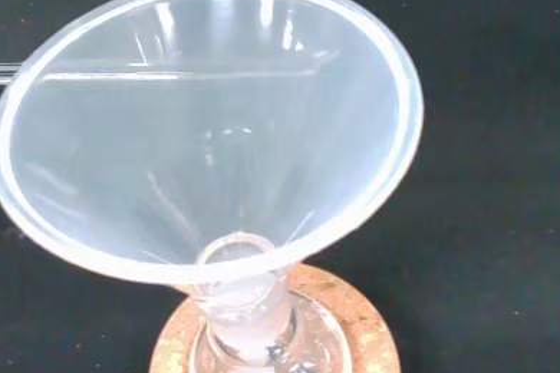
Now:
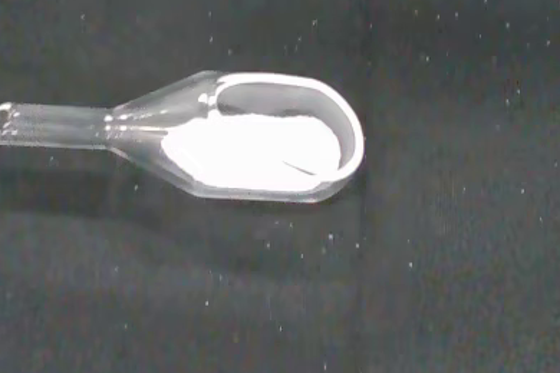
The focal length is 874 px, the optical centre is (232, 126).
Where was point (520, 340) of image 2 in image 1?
out of view
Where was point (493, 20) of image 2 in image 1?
out of view
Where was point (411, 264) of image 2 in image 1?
out of view
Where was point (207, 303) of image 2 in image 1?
out of view
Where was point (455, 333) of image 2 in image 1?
out of view
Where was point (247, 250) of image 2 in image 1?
out of view
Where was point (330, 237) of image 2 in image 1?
out of view
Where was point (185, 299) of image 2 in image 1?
out of view
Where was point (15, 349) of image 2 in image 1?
out of view
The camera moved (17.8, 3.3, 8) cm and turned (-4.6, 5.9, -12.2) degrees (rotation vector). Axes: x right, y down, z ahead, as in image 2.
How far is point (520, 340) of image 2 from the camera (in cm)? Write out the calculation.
Same point in image 1: out of view, so can't triangulate
Depth: about 23.7 cm
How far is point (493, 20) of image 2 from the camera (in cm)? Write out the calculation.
Same point in image 1: out of view, so can't triangulate
Depth: about 30.0 cm
